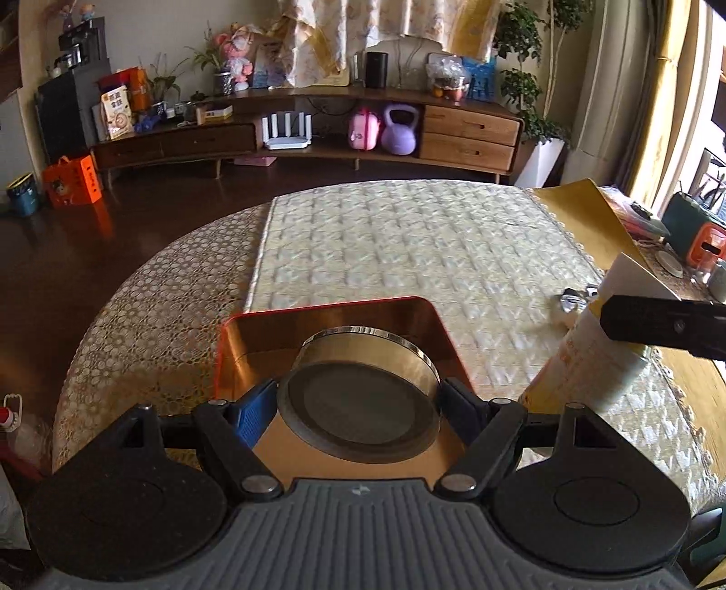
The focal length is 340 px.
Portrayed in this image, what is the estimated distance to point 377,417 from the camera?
0.133m

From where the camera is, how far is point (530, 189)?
2.154ft

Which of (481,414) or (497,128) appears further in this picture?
(497,128)

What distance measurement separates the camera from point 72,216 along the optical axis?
1498 millimetres

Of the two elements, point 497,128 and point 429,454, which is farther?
point 497,128

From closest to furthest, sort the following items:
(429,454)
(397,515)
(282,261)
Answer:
(397,515) < (429,454) < (282,261)

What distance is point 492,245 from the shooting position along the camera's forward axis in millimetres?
484

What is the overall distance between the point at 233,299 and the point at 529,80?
6.141 feet

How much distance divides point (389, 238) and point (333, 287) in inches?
5.20

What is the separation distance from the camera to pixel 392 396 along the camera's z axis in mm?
129

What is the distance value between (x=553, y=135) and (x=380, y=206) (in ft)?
4.987

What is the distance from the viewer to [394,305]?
0.298 meters

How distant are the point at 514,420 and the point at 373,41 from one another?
183.8cm

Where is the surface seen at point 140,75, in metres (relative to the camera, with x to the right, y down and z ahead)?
(-1.359, -1.416, 1.426)

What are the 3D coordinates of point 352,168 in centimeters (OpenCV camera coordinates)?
(-4.0, -75.9, 181.9)

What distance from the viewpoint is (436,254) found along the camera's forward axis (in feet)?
1.498

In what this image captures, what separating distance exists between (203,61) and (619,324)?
2.112 meters

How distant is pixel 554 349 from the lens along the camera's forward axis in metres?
0.341

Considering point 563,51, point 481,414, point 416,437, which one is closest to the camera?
point 481,414

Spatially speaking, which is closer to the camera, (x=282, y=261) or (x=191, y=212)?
(x=282, y=261)

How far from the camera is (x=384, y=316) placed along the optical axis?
0.304 metres

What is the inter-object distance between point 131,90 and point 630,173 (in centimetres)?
292.7

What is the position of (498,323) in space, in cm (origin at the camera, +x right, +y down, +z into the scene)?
(16.0, 2.3, 36.8)
